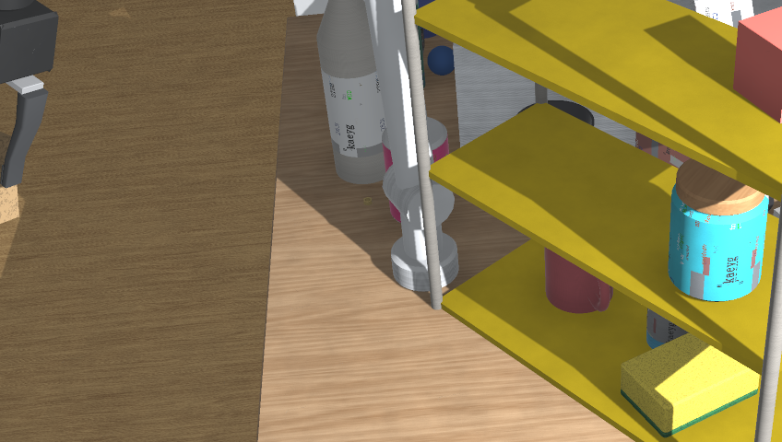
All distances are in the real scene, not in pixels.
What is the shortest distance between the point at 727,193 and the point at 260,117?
88.86 inches

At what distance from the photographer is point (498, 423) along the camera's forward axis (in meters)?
1.25

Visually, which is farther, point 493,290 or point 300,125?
point 300,125

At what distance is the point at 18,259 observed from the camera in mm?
2836

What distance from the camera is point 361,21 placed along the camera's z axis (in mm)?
1462

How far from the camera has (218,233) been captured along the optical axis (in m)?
2.84

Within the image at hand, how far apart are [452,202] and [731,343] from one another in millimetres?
390

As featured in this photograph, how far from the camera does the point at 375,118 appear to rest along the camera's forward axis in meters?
1.53

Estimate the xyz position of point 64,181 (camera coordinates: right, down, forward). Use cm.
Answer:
(-76.6, -9.2, 305.5)

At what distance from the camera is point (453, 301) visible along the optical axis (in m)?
1.38

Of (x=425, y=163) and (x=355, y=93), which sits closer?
(x=425, y=163)

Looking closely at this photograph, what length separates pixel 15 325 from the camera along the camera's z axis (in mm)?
2660

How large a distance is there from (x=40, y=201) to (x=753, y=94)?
89.57 inches

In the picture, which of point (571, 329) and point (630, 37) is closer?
point (630, 37)

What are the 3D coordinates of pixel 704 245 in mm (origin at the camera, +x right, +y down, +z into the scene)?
(252, 20, 1050)

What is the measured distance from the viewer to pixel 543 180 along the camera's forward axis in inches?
49.05

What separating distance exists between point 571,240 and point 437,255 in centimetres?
20.7
